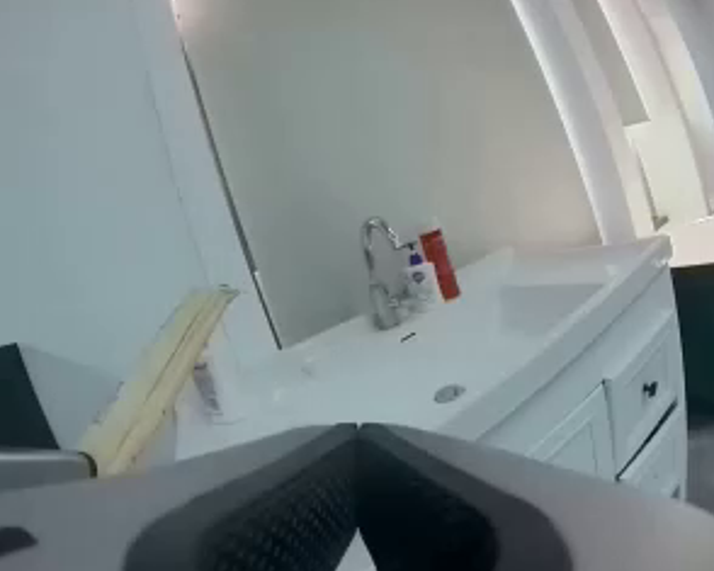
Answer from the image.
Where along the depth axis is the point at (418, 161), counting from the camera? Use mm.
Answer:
1110 mm or so.
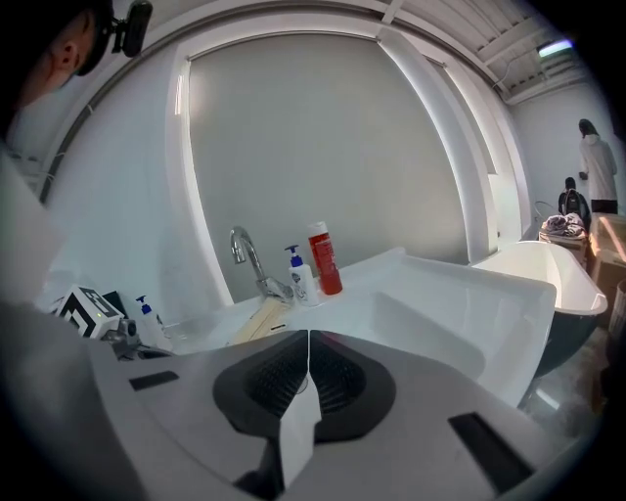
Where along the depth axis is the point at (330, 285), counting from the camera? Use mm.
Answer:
415 mm or so.
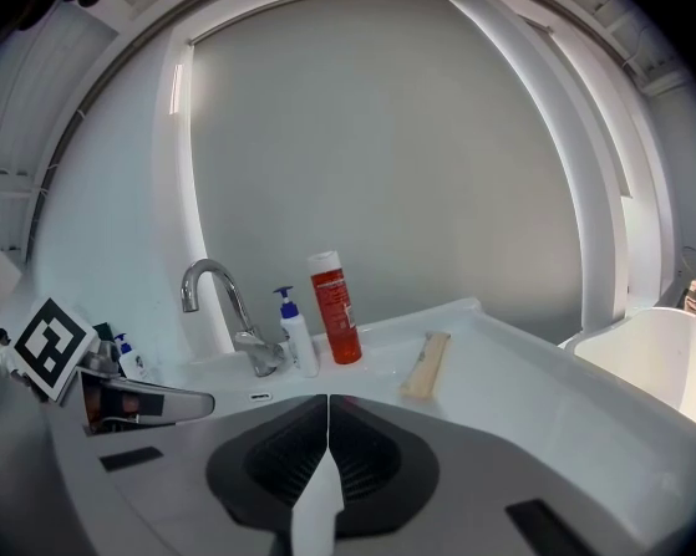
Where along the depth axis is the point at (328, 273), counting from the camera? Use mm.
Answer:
316 mm or so.
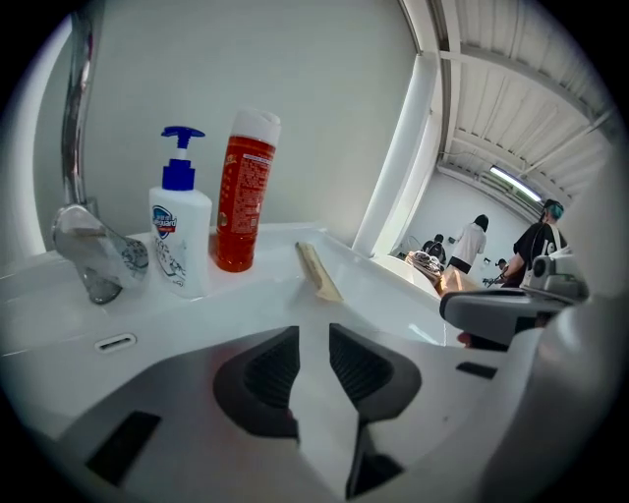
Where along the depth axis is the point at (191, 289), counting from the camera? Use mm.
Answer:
133 mm or so.
